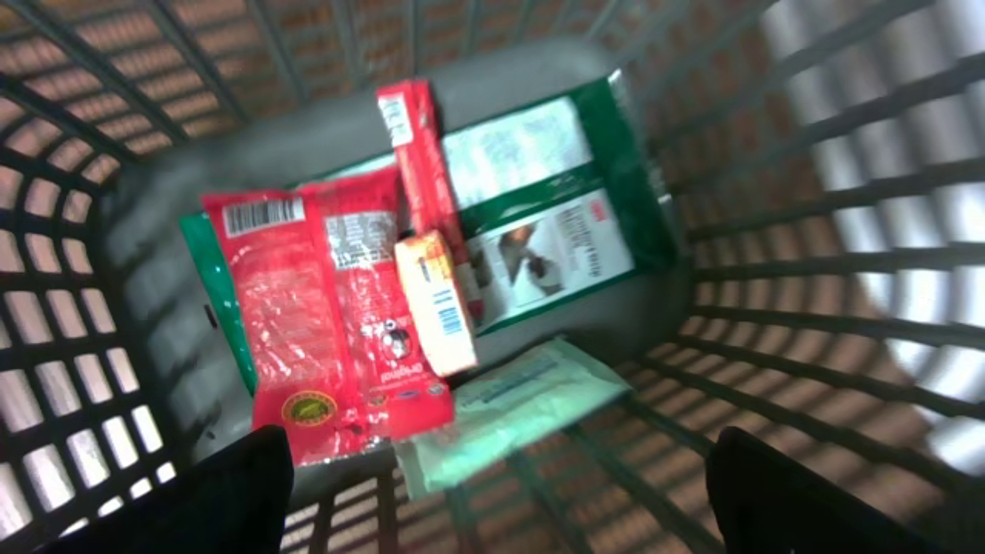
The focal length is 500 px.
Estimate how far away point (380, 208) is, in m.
0.292
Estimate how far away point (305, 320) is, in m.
0.273
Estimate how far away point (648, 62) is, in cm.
32.6
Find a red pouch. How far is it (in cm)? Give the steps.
Position in the image: (405, 100)
Endpoints: (409, 210), (452, 198)
Size in the image = sqrt((452 - 409)^2 + (210 - 198)^2) = 45 px
Real size: about 2.8 cm
Distance = focal length * real size / size in the image = 500 * 2.8 / 45 = 31.1 cm
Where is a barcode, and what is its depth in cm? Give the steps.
Position in the image: (254, 216)
Endpoints: (225, 222), (302, 205)
Size in the image = sqrt((302 - 225)^2 + (222 - 205)^2) = 79 px
Real size: about 4.2 cm
Distance = focal length * real size / size in the image = 500 * 4.2 / 79 = 26.6 cm
